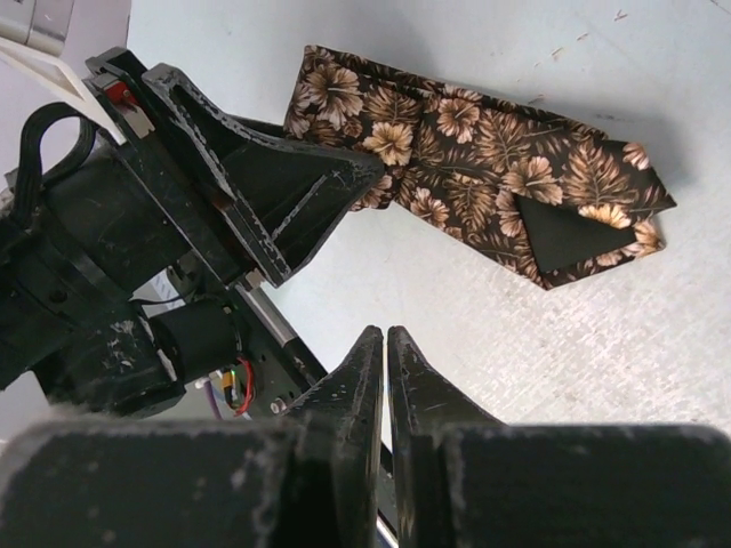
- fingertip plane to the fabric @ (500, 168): 9.9 cm.
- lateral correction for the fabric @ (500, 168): Right.
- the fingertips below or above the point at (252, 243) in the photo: Below.
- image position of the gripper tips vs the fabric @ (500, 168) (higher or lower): Lower.
